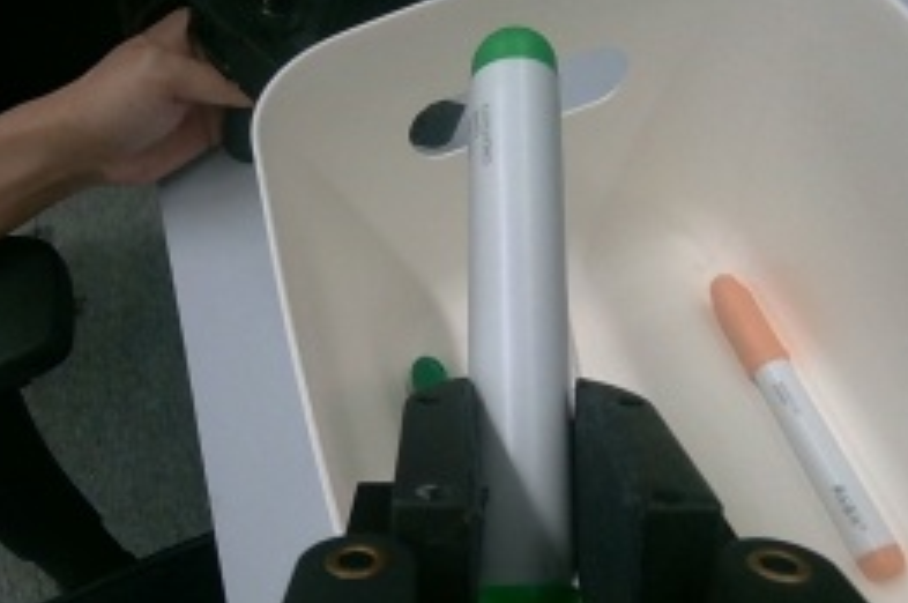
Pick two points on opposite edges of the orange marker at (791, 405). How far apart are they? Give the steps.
Actual size ~ 13.4 cm
Edges: (718, 277), (893, 581)
Size in pixels = sqrt((893 - 718)**2 + (581 - 277)**2) = 351 px
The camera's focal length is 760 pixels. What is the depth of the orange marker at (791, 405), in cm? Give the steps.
Depth = focal length * actual size / size in pixels = 760 * 13.4 / 351 = 29.0 cm
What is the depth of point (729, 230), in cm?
32.6
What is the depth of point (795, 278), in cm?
30.1
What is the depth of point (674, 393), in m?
0.31
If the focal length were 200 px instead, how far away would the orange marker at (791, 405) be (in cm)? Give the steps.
Depth = focal length * actual size / size in pixels = 200 * 13.4 / 351 = 7.6 cm
